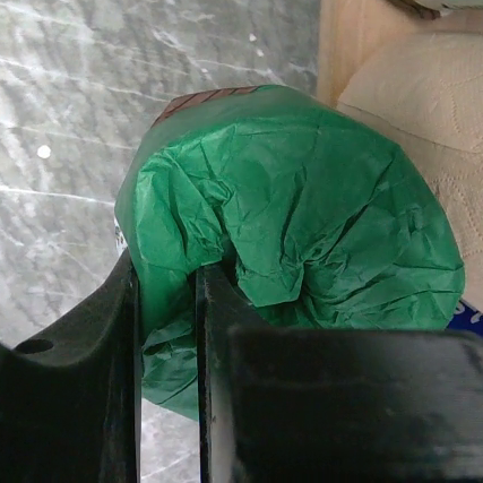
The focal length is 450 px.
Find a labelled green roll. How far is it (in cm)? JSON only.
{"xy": [266, 183], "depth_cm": 11.9}
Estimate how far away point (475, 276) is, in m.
0.154
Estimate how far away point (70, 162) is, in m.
0.278
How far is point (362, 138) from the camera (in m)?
0.121
